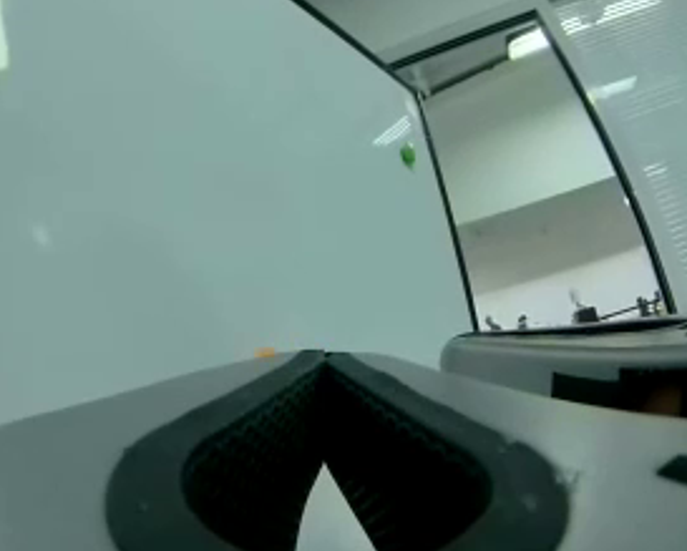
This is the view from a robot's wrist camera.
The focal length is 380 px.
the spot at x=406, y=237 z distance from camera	0.423 m
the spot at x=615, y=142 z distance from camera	1.014 m
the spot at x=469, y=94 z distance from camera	2.983 m
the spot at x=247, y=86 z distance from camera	0.274 m
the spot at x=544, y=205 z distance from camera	2.825 m
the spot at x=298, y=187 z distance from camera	0.298 m
